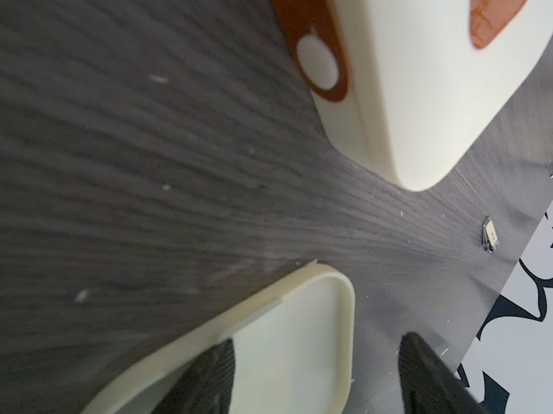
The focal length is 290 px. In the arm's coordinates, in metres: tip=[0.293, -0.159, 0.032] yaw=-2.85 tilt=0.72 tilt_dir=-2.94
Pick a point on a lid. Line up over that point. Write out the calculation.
Lid: at (289, 327)
Spot straight below the gripper: (277, 314)
Error right in the picture ~ 0.005 m
Error up in the picture ~ -0.012 m
Picture right, in the arm's axes = (cos(yaw), sin(yaw)) = (cos(-2.85), sin(-2.85)) = (-0.958, -0.287)
Picture up, in the arm's axes = (-sin(yaw), cos(yaw)) = (0.287, -0.958)
Move = error right * picture right + error up * picture up = 0.005 * (-0.958, -0.287) + (-0.012) * (0.287, -0.958) = (-0.008, 0.010) m
Goal = tip + move = (0.293, -0.159) + (-0.008, 0.010) = (0.285, -0.149) m
Length of the move = sqrt((-0.008)**2 + 0.010**2) = 0.013 m
Lined up to begin with (within 0.02 m)? 0.013 < 0.02, so yes
